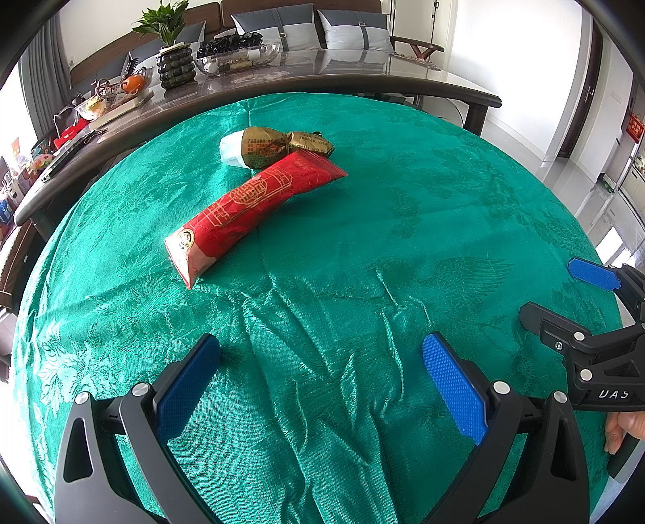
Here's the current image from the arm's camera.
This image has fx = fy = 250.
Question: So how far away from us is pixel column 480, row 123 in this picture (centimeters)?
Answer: 53.7

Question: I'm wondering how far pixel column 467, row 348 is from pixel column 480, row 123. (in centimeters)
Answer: 76.4

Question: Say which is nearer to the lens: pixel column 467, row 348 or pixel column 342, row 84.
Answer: pixel column 467, row 348

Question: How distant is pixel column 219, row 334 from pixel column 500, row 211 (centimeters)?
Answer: 23.5

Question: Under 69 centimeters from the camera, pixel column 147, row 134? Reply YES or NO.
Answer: YES

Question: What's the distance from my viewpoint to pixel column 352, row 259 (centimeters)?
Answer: 14.1

